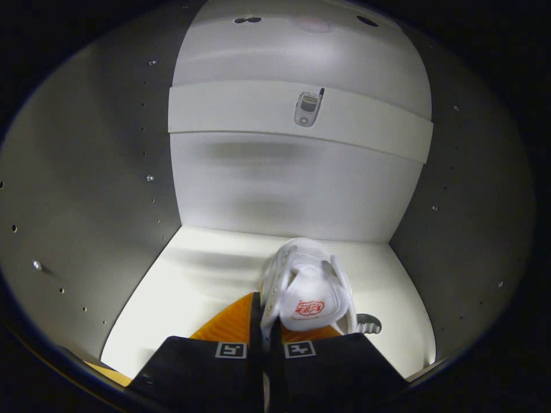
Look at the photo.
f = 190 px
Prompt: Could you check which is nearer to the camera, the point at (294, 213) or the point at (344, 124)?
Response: point at (344, 124)

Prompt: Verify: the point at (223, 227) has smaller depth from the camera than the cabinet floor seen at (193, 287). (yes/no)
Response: no

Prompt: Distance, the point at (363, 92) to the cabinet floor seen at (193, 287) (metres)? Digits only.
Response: 0.310

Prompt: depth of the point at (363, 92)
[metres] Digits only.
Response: 0.157

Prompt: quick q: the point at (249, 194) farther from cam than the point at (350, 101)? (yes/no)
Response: yes

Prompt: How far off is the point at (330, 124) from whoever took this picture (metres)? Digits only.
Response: 0.181

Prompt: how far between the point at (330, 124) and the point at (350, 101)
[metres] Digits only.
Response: 0.043

